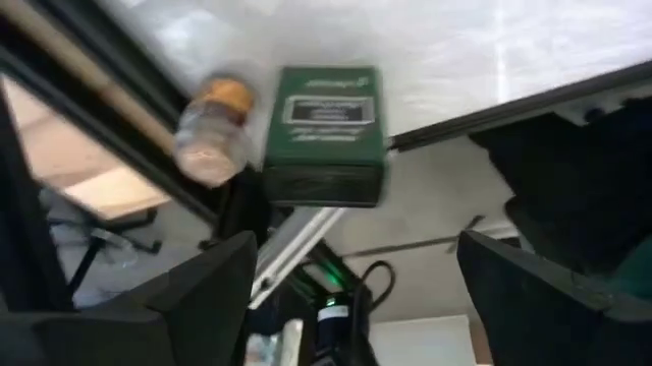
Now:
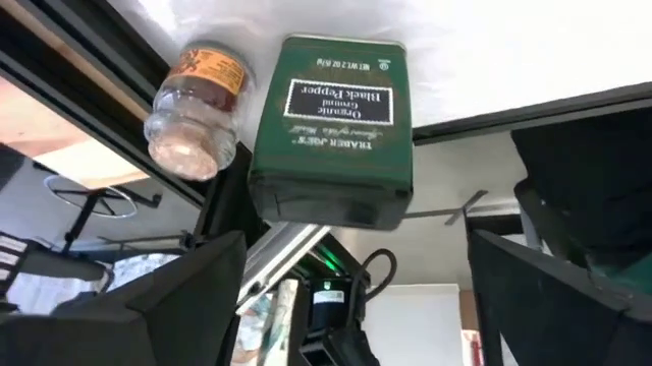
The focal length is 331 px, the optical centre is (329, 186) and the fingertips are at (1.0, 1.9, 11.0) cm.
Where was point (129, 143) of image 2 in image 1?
[154, 166]
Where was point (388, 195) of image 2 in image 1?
[370, 171]
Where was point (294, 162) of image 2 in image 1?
[296, 152]
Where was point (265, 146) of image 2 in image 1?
[273, 143]
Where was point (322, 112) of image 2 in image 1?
[315, 117]
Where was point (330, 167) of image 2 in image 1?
[323, 154]
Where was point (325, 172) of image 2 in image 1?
[319, 157]
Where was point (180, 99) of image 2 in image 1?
[202, 117]
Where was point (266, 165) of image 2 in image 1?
[274, 155]
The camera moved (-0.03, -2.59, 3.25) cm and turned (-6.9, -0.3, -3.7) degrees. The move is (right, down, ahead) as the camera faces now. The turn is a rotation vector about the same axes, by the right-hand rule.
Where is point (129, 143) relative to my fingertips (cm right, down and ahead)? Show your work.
Match in image 1: (154, 166)
Lens distortion: small
Corrected for the turn = (154, 166) rotated by (6.9, 0.3, 3.7) degrees = (156, 114)
Shift in y = 114 - 143 = -29 px
Pixels from centre = 114 - 186 = -72 px
Depth = (focal length * move down - pixels from centre * move ahead) / shift = (331 * (-2.59) - (-72) * 3.25) / (-29) = (-857.29 - (-234)) / (-29) = -623.29 / (-29) = 21.5 cm
Right of the camera = (x - centre x) * depth / focal length = (129 - 329) * 21.5 / 331 = -13.0 cm
Down from the camera = (y - centre y) * depth / focal length = (143 - 186) * 21.5 / 331 = -2.8 cm
Offset = (right, down, depth) - fingertips = (-13.0, -2.8, 21.5) - (1.0, 1.9, 11.0) = (-14.0, -4.7, 10.5) cm
Between the fingers? no
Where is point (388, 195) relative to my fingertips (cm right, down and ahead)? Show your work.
Match in image 1: (370, 171)
Lens distortion: small
Corrected for the turn = (370, 171) rotated by (6.9, 0.3, 3.7) degrees = (374, 133)
Shift in y = 133 - 195 = -62 px
Pixels from centre = 133 - 186 = -53 px
Depth = (focal length * move down - pixels from centre * move ahead) / shift = (331 * (-2.59) - (-53) * 3.25) / (-62) = (-857.29 - (-172.25)) / (-62) = -685.04 / (-62) = 11.0 cm
Right of the camera = (x - centre x) * depth / focal length = (388 - 329) * 11.0 / 331 = 2.0 cm
Down from the camera = (y - centre y) * depth / focal length = (195 - 186) * 11.0 / 331 = 0.3 cm
Offset = (right, down, depth) - fingertips = (2.0, 0.3, 11.0) - (1.0, 1.9, 11.0) = (1.0, -1.6, 0.0) cm
Between the fingers? maybe
